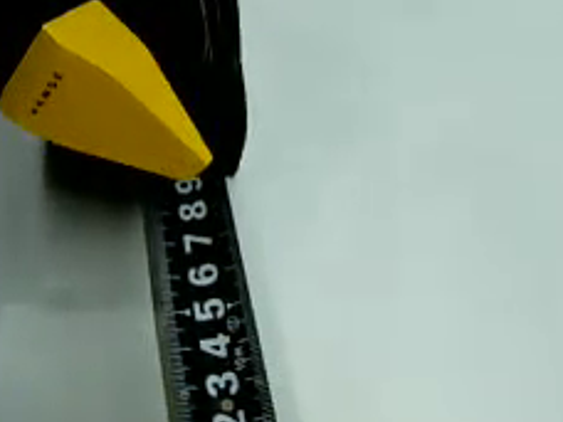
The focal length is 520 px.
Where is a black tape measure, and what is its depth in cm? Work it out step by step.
Position in the image: (221, 401)
Edges: (164, 358), (259, 338)
Size in pixels = √((259 - 164)² + (358 - 338)²) = 97 px
True size ≈ 2.3 cm
Distance from the camera = focal length × true size / size in pixels = 520 × 2.3 / 97 = 12.3 cm
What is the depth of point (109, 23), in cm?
11.5
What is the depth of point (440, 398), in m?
0.133
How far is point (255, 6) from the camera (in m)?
0.200
